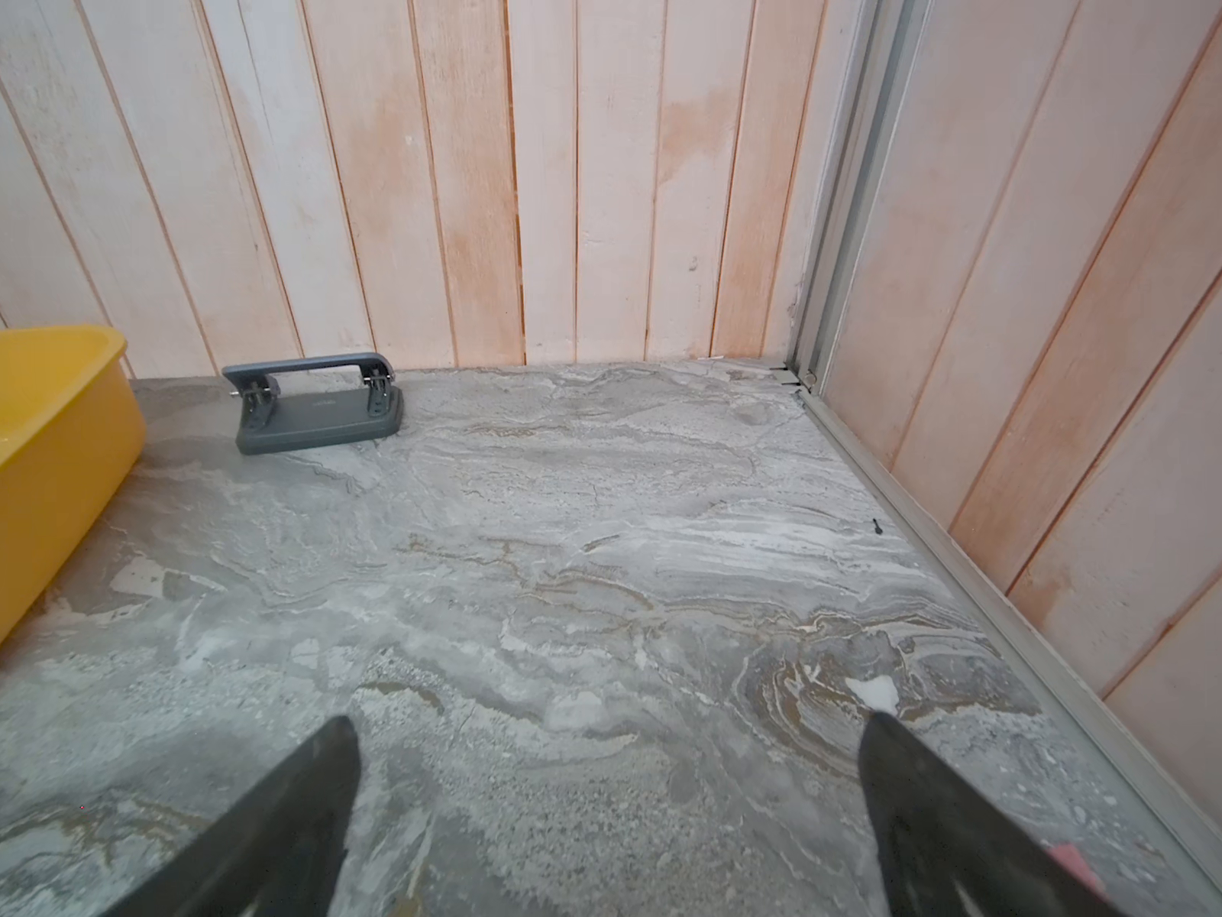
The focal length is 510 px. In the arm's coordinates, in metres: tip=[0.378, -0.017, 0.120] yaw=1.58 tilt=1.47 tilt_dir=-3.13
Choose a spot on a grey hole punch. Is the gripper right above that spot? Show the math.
Grey hole punch: pixel (314, 404)
Spot straight below the gripper: below the image
Offset right in the image ≈ -0.225 m
Offset up in the image ≈ 0.279 m
Image right, in the arm's axes = (cos(yaw), sin(yaw)) = (cos(1.58), sin(1.58)) = (-0.009, 1.000)
Image up, in the arm's axes = (-sin(yaw), cos(yaw)) = (-1.000, -0.009)
Move = offset right × image right + offset up × image up = -0.225 × (-0.009, 1.000) + 0.279 × (-1.000, -0.009) = (-0.277, -0.228) m
Target = tip + move = (0.378, -0.017) + (-0.277, -0.228) = (0.101, -0.245) m
Distance to move = √((-0.277)² + (-0.228)²) = 0.359 m
Lined up (within 0.02 m)? 0.359 ≥ 0.02, so no
